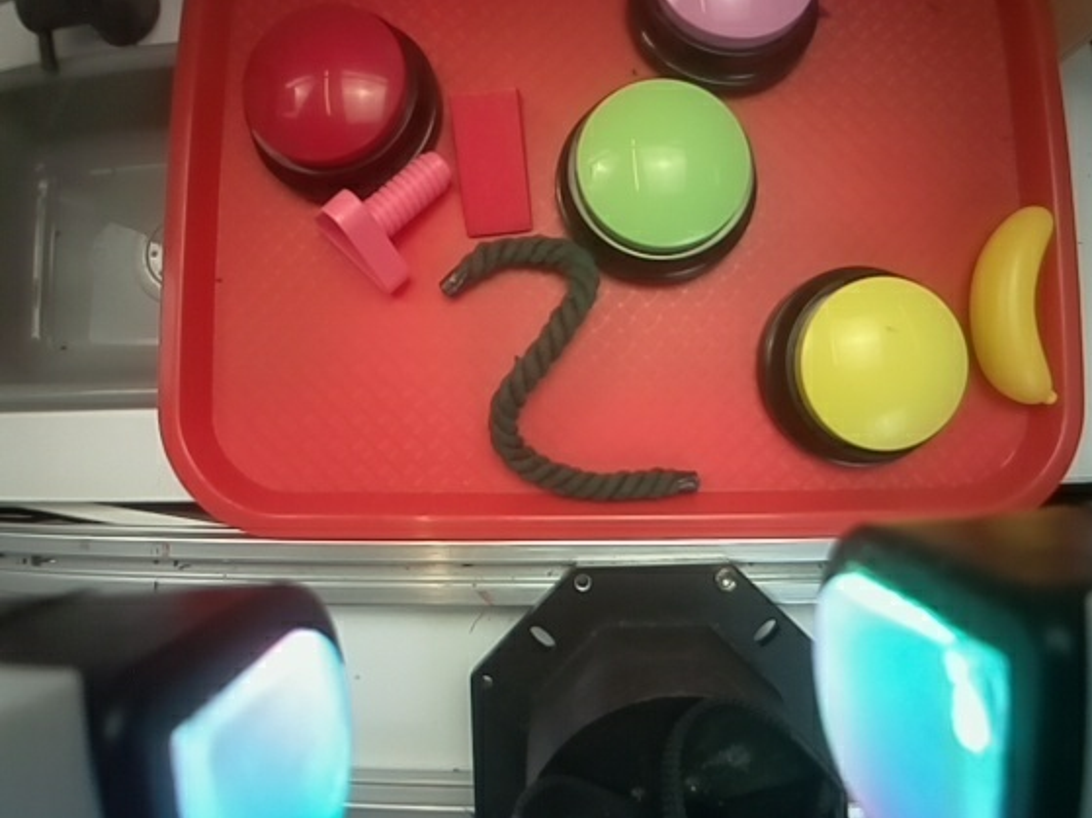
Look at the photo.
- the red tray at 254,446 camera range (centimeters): 27.9
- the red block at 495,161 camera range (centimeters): 27.7
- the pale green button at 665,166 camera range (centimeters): 25.2
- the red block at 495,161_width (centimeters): 3.0
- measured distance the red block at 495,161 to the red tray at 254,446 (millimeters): 163
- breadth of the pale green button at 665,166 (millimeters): 77
